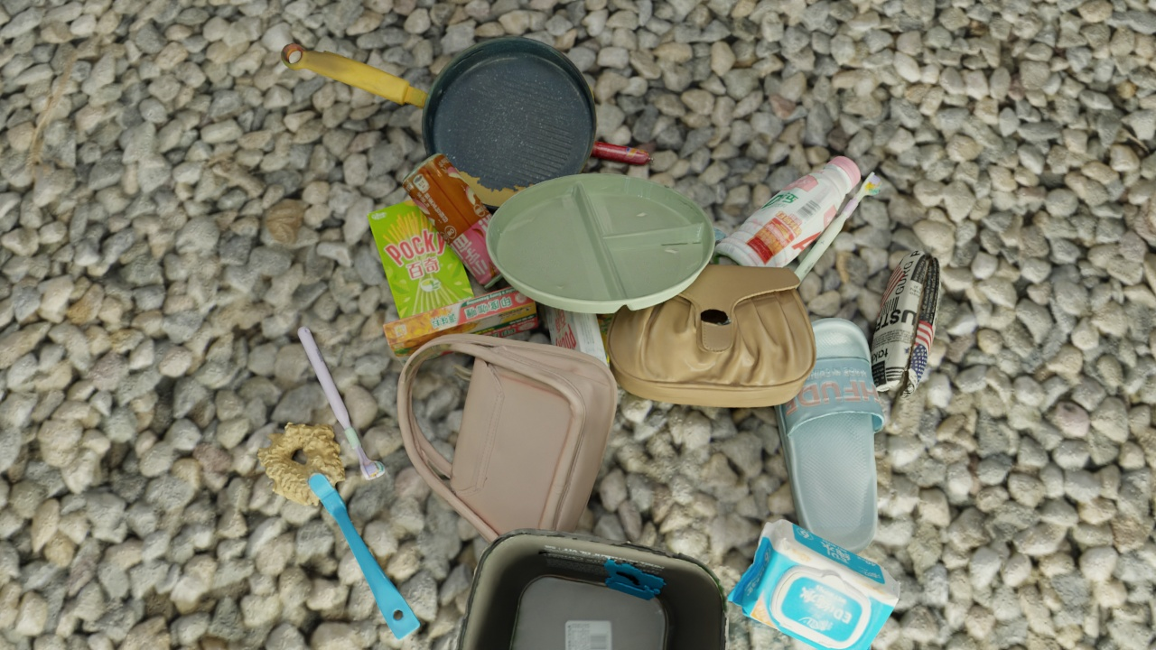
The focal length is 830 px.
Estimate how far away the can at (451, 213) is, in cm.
90.0
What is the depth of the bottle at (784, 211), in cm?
92.4
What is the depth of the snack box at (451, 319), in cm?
87.6
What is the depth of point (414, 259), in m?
0.914
